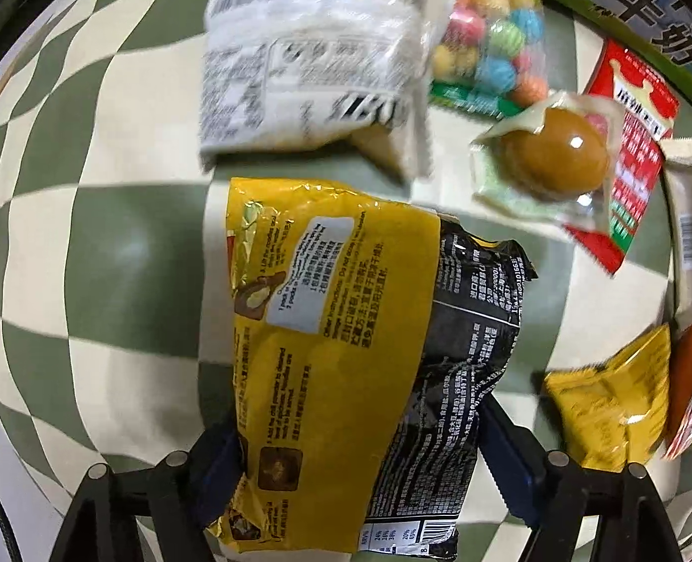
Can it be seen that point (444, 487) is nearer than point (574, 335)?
Yes

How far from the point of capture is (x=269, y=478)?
75 millimetres

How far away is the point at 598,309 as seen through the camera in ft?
0.445

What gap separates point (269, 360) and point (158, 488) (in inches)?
1.77

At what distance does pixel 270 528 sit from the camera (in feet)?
0.242

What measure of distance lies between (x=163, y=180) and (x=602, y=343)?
0.269m

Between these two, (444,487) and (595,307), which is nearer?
(444,487)

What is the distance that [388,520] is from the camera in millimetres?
76

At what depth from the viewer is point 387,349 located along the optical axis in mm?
77

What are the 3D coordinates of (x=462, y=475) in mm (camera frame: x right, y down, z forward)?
(37, 62, 79)

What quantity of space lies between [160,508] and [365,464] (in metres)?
0.057

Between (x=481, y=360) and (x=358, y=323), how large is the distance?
37 mm

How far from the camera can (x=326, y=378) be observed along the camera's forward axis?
0.076 metres

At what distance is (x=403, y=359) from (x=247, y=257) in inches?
1.99

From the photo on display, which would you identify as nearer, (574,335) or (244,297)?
(244,297)

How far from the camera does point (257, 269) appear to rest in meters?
0.081

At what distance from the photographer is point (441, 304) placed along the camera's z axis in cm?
7.9

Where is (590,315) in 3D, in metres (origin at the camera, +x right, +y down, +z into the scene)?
(0.143, 0.017, 0.136)

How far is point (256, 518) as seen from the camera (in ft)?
0.248

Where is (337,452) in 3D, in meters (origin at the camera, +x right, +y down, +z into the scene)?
(-0.003, 0.047, 0.076)

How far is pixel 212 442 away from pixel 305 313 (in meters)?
0.046
